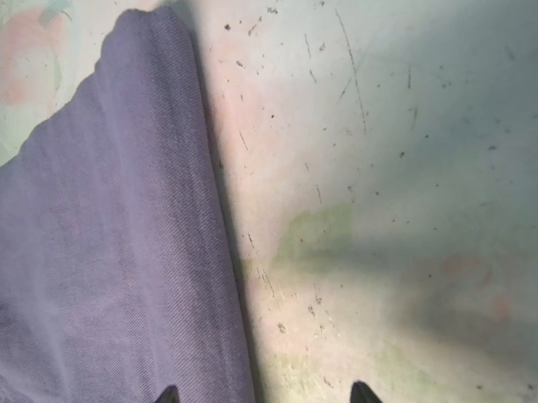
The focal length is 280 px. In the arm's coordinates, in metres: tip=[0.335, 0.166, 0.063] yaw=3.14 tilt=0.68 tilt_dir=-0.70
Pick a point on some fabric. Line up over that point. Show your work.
Fabric: at (70, 263)
Where the gripper would land: (310, 340)
Gap right in the image ≈ -0.174 m
Gap up in the image ≈ 0.026 m
Image right, in the arm's axes = (cos(yaw), sin(yaw)) = (cos(3.14), sin(3.14)) = (-1.000, 0.002)
Image up, in the arm's axes = (-sin(yaw), cos(yaw)) = (-0.002, -1.000)
Move = gap right × image right + gap up × image up = -0.174 × (-1.000, 0.002) + 0.026 × (-0.002, -1.000) = (0.174, -0.026) m
Goal = tip + move = (0.335, 0.166) + (0.174, -0.026) = (0.509, 0.140) m
Distance to move = √(0.174² + (-0.026)²) = 0.176 m
Lined up before the move (within 0.02 m)? 0.176 ≥ 0.02, so no
